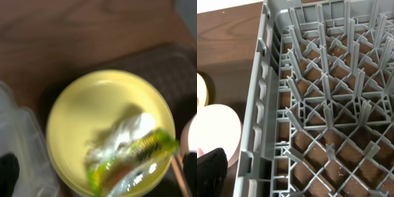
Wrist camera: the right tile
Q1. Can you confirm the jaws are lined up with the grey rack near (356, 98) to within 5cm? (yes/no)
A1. No

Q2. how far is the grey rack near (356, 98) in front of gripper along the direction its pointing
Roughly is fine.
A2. 22cm ahead.

